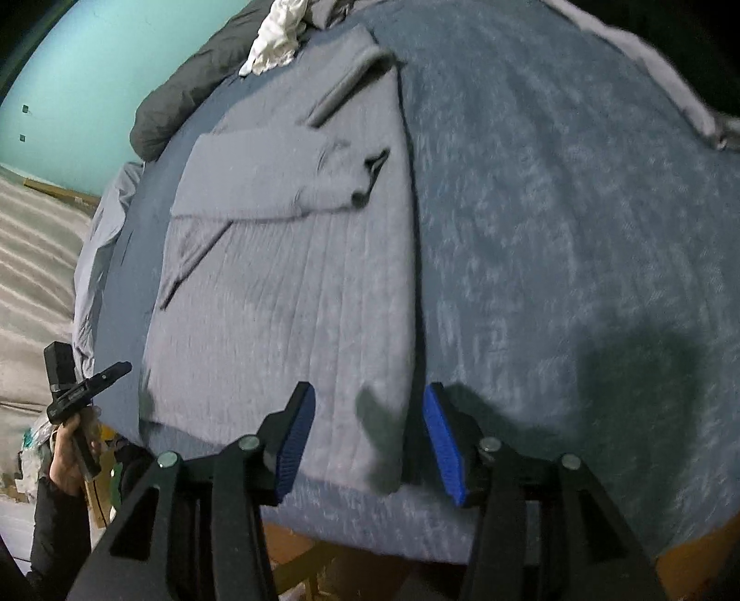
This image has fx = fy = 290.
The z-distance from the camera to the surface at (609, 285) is 10.0 centimeters.
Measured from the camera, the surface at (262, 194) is 26.2 centimeters away.
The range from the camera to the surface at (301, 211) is 22.6 centimeters.
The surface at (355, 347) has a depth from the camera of 16.7 centimeters.
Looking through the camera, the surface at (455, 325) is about 14.0 centimeters away.
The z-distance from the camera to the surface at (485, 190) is 15.0 centimeters.
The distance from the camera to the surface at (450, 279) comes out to 14.9 centimeters.
